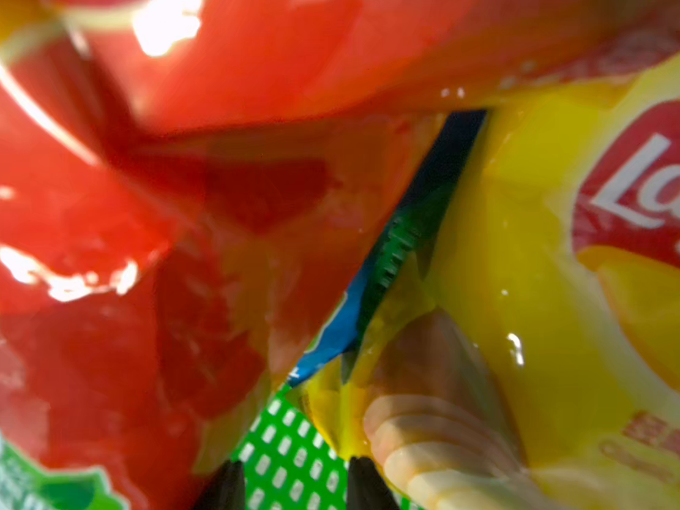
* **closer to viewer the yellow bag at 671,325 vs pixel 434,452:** The yellow bag at 671,325
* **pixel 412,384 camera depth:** 12.2cm
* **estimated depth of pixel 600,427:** 9.4cm
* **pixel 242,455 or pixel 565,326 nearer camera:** Pixel 565,326
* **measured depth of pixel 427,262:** 12.9cm
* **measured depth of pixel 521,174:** 9.9cm
